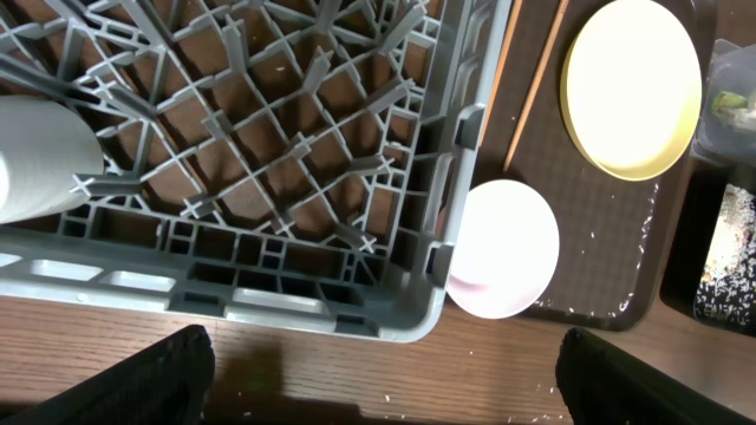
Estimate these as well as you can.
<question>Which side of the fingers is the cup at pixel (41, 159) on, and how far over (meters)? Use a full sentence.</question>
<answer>To be in line with the cup at pixel (41, 159), the fingertips should slide 0.183 meters to the left.</answer>
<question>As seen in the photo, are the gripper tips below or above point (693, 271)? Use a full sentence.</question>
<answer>In the photo, the gripper tips are below point (693, 271).</answer>
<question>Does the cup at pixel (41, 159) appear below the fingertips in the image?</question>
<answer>No.</answer>
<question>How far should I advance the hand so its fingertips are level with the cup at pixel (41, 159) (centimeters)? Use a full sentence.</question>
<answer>Measured along the approach axis, the fingertips are short of the cup at pixel (41, 159) by 12.6 centimeters.</answer>
